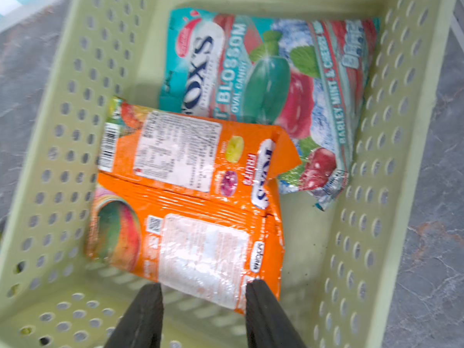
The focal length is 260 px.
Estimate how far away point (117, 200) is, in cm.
20.7
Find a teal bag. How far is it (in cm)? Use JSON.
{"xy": [271, 67], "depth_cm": 19.3}
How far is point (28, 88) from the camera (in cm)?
27.9
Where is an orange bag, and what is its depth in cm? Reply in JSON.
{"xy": [186, 231], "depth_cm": 19.2}
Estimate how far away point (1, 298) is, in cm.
16.6
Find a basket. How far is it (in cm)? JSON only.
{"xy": [29, 171], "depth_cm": 16.9}
